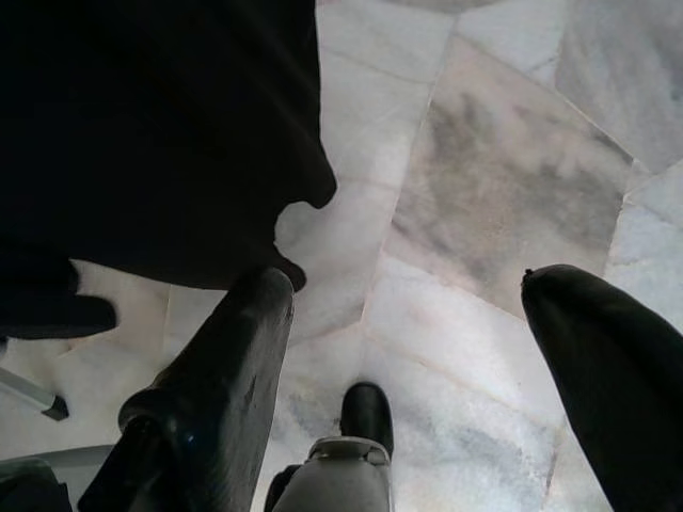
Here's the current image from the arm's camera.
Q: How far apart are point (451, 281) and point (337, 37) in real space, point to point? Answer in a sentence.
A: The vector from point (451, 281) to point (337, 37) has a length of 0.426 meters.
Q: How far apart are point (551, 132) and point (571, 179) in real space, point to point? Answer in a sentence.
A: The vector from point (551, 132) to point (571, 179) has a length of 0.077 meters.
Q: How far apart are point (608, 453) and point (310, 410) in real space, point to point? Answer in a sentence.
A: The vector from point (608, 453) to point (310, 410) has a length of 0.577 meters.
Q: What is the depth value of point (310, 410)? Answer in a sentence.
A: The estimated depth of point (310, 410) from the camera is 0.612 meters.
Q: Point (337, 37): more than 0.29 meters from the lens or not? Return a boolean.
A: true
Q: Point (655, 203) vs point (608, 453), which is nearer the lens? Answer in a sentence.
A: Depth-wise, of point (655, 203) and point (608, 453), the nearer is point (608, 453).
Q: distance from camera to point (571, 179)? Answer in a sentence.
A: The camera sees point (571, 179) at a depth of 0.631 meters.
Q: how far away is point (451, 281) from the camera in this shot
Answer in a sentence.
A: Measured from the camera, point (451, 281) is 0.623 meters away.
